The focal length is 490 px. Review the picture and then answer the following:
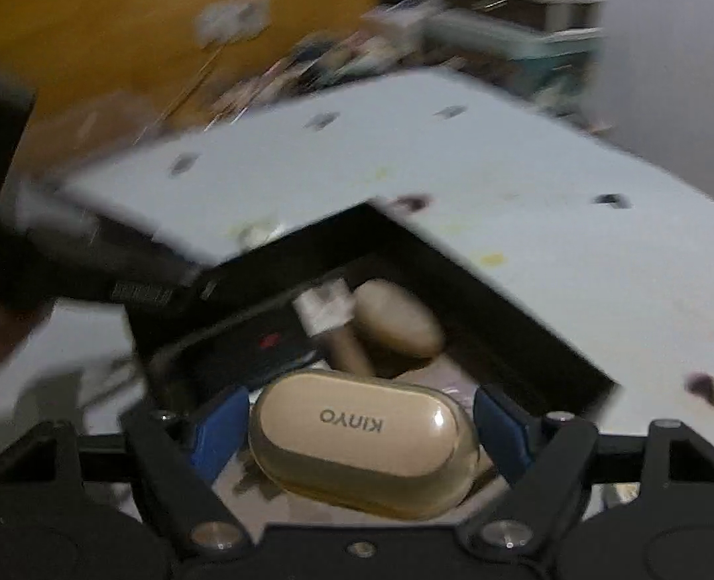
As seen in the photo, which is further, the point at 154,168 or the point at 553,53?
the point at 553,53

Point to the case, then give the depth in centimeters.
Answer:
(365, 448), 11.7 centimeters

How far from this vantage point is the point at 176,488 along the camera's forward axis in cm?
6.7

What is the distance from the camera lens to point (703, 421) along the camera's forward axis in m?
0.244

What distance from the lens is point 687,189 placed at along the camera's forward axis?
0.434 metres

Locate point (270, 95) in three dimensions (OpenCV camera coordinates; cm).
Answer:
(-19.3, -43.0, 102.3)

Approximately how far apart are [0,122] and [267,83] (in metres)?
1.007

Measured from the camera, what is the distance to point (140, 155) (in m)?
0.547

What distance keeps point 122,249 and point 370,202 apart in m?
0.164

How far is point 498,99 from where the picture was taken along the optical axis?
61.7 centimetres

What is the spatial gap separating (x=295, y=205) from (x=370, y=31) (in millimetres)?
978

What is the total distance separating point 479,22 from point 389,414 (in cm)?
107.5

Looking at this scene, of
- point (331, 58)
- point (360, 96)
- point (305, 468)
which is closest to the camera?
point (305, 468)

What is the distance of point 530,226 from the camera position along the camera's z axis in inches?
15.79

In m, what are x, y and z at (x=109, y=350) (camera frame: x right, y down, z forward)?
(-0.177, 0.044, 0.320)

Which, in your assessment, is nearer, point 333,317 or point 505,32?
point 333,317

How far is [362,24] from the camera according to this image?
1215mm

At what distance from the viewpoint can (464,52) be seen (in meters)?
0.991
